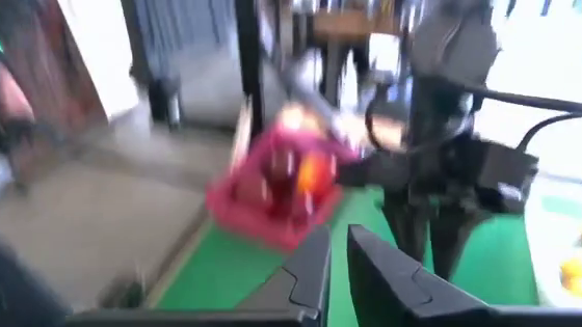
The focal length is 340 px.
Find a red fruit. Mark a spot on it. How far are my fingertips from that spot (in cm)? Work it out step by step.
Where the fingertips would meet: at (348, 245), depth ≈ 10.9 cm
Red fruit: at (254, 195), depth ≈ 55.2 cm
Ahead = object depth - fingertip depth = 55.2 - 10.9 = 44.3 cm
Right of the fingertips ≈ -11.1 cm
Down from the fingertips ≈ -0.6 cm
Distance = √(ahead² + right² + down²) = √(44.3² + (-11.1)² + (-0.6)²) = 45.7 cm
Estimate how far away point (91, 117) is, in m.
2.178
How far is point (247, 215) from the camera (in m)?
0.536
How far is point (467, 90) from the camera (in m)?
0.258
